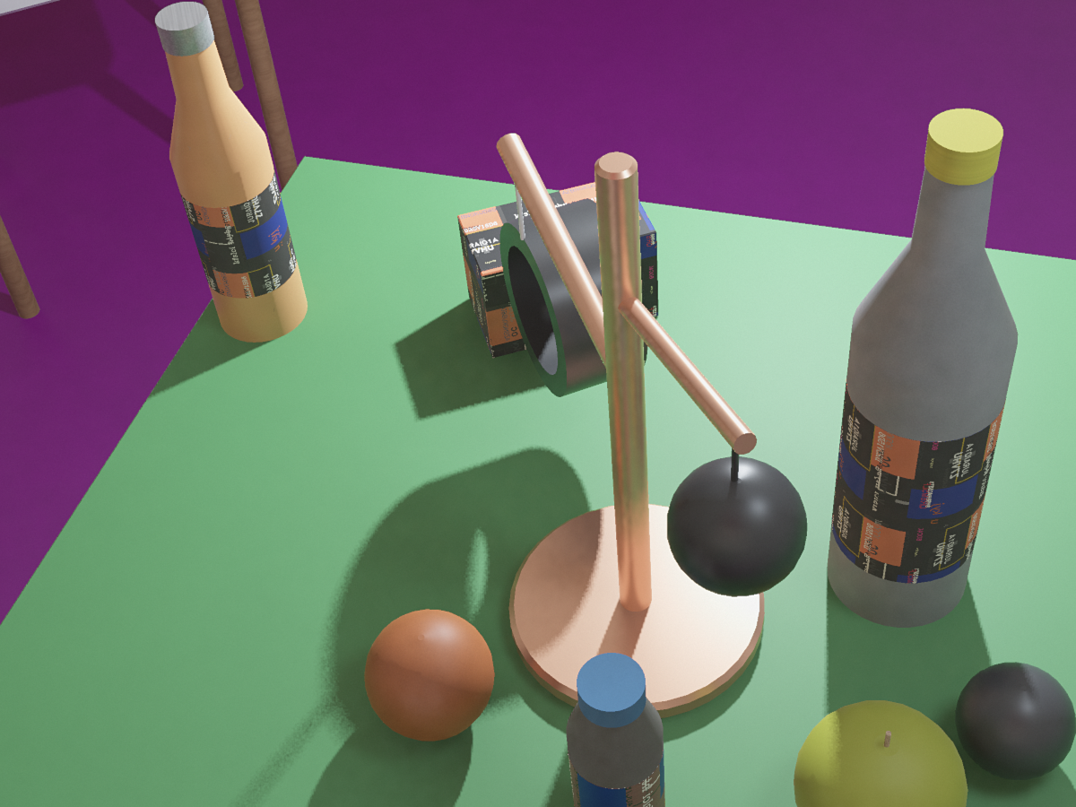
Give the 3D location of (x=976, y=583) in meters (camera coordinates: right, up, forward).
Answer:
(0.242, -0.099, 0.840)

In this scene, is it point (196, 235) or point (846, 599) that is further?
point (196, 235)

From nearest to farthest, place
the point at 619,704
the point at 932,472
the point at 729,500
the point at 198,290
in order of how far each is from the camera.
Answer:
the point at 729,500 < the point at 619,704 < the point at 932,472 < the point at 198,290

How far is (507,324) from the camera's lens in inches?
38.26

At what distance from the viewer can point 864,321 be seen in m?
0.708

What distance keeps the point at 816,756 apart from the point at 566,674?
5.95 inches

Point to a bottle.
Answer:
[229,186]

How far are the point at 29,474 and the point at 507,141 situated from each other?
1229 mm

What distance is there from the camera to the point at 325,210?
1109 millimetres

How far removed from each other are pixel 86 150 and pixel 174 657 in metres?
1.597

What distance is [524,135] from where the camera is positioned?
2.224 m

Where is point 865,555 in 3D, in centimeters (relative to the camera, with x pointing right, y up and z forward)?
(17.1, -7.9, 79.3)

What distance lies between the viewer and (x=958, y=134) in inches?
24.82

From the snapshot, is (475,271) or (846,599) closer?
(846,599)

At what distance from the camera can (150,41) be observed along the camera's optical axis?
2473 millimetres

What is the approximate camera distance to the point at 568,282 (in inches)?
28.88

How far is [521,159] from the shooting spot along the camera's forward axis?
773 mm

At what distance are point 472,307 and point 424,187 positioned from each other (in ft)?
0.450
